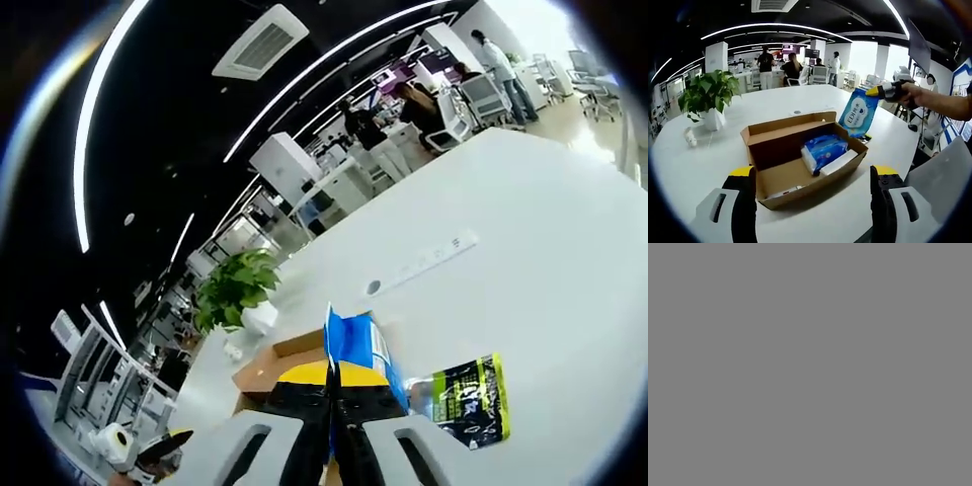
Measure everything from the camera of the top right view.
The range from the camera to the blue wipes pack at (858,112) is 343 mm.
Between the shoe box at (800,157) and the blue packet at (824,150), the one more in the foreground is the blue packet.
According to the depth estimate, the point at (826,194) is 226 mm from the camera.
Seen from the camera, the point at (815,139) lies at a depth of 320 mm.
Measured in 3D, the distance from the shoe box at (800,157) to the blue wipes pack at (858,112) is 245 mm.
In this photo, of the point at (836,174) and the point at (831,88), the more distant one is the point at (831,88).
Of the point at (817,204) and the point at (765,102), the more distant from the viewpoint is the point at (765,102).
